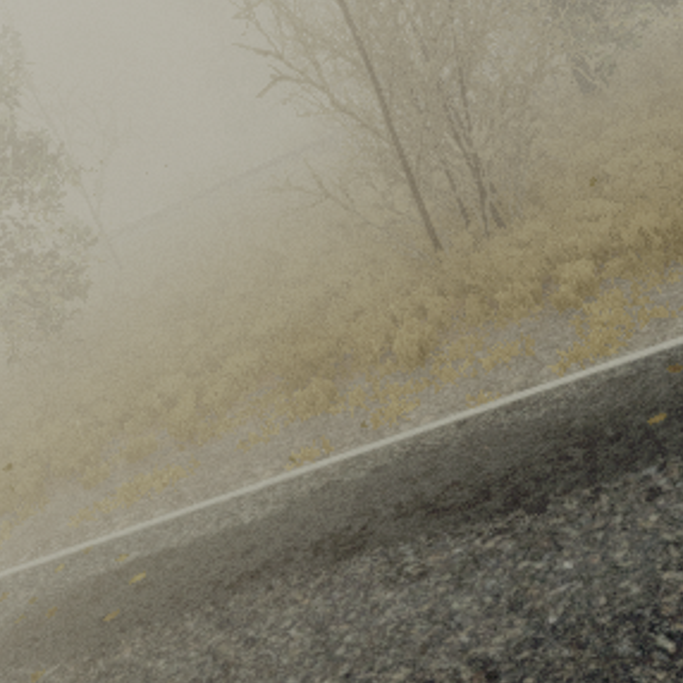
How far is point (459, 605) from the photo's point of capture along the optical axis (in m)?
5.67

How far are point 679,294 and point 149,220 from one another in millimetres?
32030

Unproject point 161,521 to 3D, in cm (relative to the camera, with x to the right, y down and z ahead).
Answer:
(-202, 193, 912)

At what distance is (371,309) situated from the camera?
12.3m

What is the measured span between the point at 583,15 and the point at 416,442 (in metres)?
13.4

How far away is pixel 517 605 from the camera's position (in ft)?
17.8

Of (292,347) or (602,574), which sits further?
(292,347)

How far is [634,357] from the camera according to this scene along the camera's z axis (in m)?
7.60

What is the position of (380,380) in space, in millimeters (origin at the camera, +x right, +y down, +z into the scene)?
(519, 440, 10188)

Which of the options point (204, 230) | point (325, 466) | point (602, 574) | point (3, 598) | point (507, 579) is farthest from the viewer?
point (204, 230)

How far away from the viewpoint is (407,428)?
28.5 feet

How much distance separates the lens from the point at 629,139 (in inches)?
576

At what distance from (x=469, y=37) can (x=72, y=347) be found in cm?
1222

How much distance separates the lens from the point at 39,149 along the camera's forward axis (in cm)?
1536

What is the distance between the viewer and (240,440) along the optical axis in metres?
10.3

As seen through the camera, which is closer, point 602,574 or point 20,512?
point 602,574

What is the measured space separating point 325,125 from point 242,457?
17.0 metres

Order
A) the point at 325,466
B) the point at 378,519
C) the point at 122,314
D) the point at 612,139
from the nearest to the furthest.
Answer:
the point at 378,519 < the point at 325,466 < the point at 612,139 < the point at 122,314

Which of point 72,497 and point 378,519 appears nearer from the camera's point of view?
point 378,519

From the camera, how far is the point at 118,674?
6.81m

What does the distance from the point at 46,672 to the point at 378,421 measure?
3950 mm

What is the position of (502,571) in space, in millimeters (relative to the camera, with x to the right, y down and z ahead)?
(1142, 1565, 5753)

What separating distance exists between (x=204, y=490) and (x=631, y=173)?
8.42 meters
